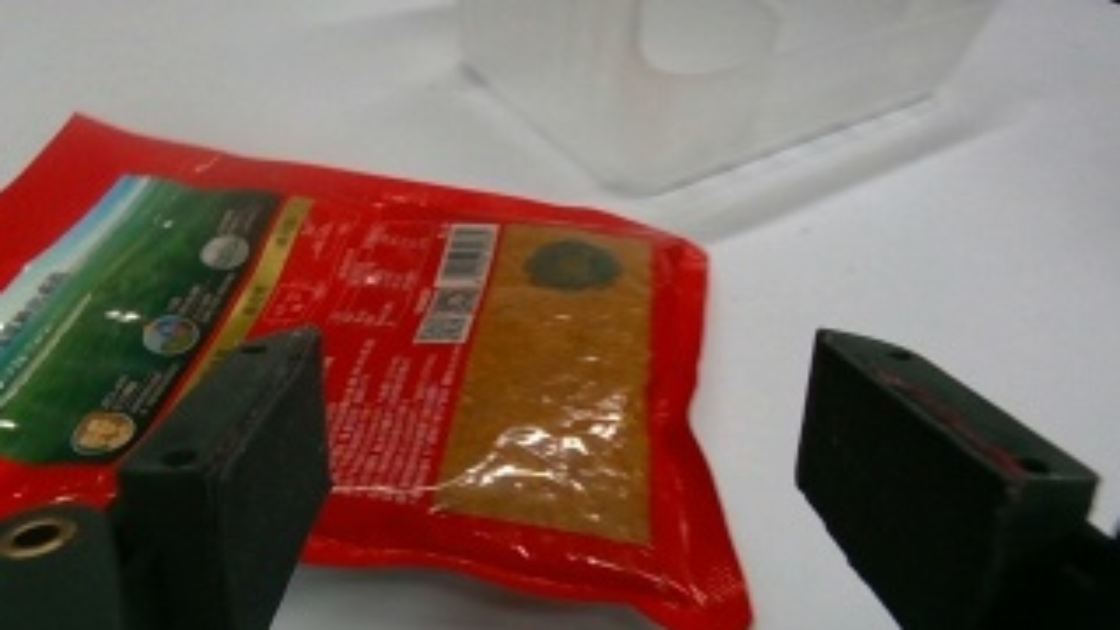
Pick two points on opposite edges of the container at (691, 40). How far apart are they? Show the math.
True size ≈ 22.7 cm
Opposite edges: (463, 54), (960, 54)
Size in pixels = 960 - 463 = 497 px
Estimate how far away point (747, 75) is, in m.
0.26
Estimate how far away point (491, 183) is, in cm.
28.3
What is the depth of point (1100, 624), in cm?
6.4
